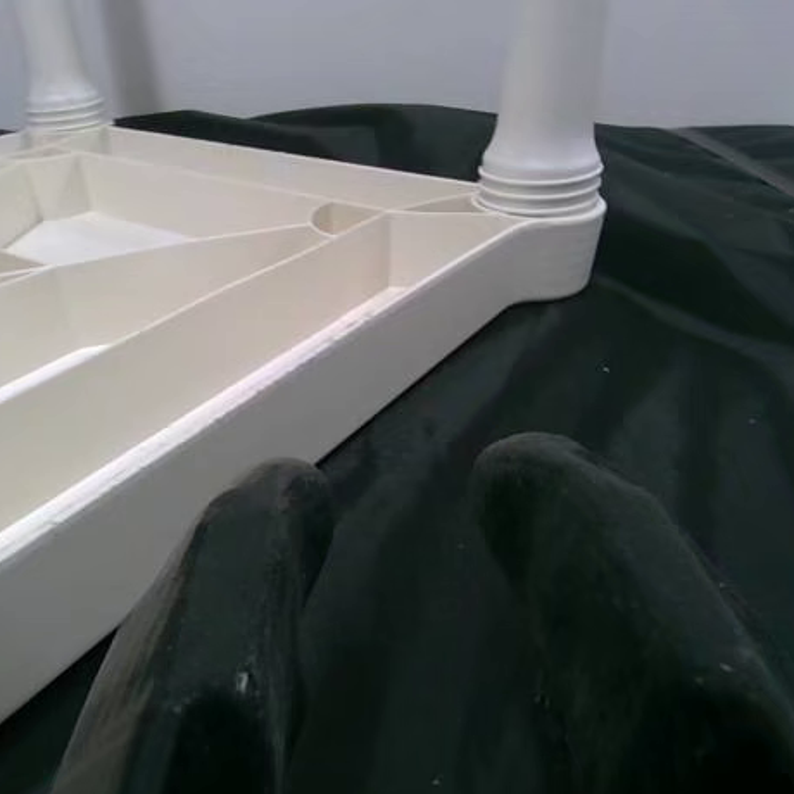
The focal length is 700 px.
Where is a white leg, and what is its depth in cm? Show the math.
Position in the image: (541, 164)
Edge pixels: (500, 103), (595, 110)
Size in pixels = √((595 - 500)² + (110 - 103)²) = 95 px
Actual size ≈ 3.1 cm
Distance = focal length × actual size / size in pixels = 700 × 3.1 / 95 = 22.8 cm
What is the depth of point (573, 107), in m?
0.225
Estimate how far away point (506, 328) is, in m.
0.228
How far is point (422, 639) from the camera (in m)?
0.125
